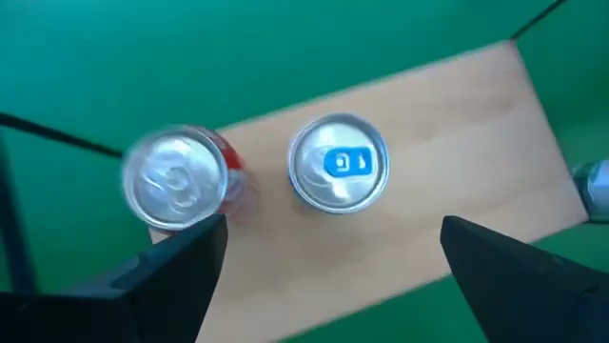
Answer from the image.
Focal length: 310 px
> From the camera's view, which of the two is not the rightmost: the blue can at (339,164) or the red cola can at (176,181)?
the red cola can
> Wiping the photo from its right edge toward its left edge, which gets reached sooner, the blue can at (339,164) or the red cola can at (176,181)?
the blue can
